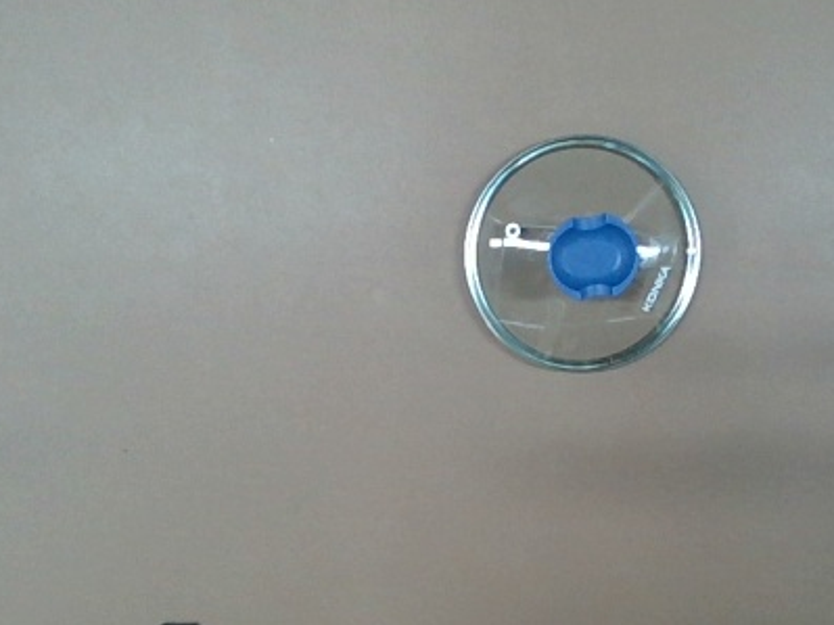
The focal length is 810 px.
From the image, the width of the blue lid knob seen at (592, 256) is estimated at 6 cm.
The distance from the camera to the blue lid knob seen at (592, 256) comes out to 55 cm.
